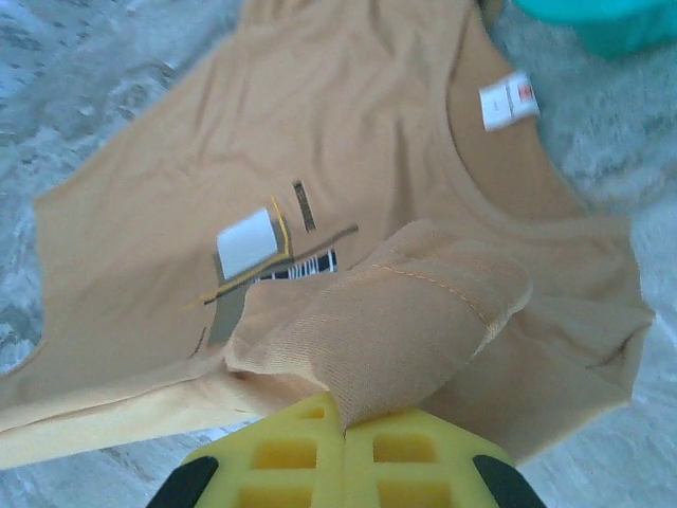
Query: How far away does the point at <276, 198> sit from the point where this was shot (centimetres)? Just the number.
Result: 35.0
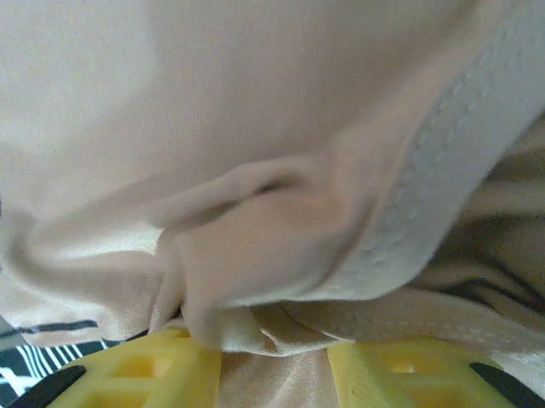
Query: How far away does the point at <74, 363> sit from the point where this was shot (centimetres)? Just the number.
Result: 6.7
